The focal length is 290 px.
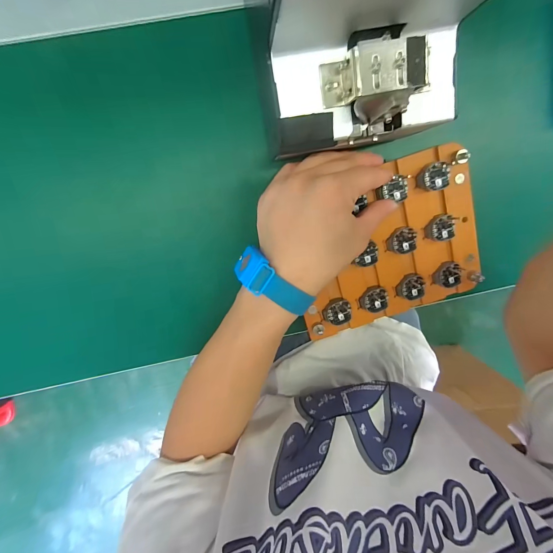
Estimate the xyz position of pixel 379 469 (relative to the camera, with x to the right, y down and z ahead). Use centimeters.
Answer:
(8.3, 15.7, 23.9)

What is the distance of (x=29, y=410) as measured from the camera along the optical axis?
1.060 m

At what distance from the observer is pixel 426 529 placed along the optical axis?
0.660ft

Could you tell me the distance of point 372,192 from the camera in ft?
0.900

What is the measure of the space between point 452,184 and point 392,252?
8.5 cm

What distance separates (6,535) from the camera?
1.214m

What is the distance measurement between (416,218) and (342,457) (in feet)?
0.739

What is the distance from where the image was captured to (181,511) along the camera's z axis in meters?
0.244

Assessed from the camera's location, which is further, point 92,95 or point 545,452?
point 92,95

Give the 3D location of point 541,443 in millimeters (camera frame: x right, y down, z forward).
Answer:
(196, 124, 218)

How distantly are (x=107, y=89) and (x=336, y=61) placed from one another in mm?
545

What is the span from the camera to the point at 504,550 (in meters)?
0.177

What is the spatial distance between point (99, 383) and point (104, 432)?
246 millimetres

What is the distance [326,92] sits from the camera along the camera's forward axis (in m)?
0.189

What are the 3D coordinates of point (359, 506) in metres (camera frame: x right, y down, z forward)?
(0.061, 0.169, 0.216)

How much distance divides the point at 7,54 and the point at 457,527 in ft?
2.306

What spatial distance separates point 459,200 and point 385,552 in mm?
291

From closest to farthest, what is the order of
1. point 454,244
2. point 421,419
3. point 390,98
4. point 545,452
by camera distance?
point 390,98 < point 545,452 < point 421,419 < point 454,244

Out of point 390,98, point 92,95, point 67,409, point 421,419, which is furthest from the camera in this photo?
point 67,409

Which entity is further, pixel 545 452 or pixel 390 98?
pixel 545 452

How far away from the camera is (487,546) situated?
182 mm

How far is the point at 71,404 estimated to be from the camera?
107.1 cm

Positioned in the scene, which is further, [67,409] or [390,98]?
[67,409]
